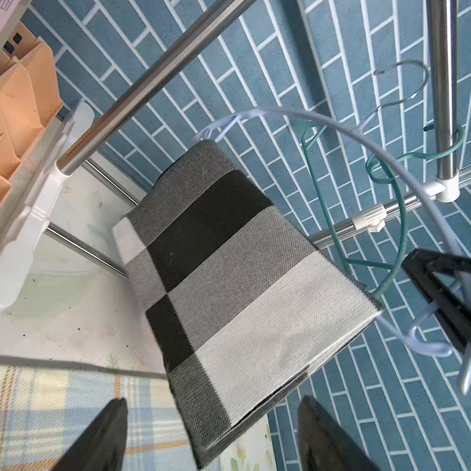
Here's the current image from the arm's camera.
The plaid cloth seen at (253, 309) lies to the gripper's right.
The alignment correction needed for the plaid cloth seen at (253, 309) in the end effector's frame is 4.6 cm right and 9.9 cm down.
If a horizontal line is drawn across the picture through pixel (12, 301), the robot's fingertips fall below it.
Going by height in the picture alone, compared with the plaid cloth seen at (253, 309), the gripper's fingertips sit lower.
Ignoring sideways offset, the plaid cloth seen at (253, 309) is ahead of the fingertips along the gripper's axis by 17.1 cm.
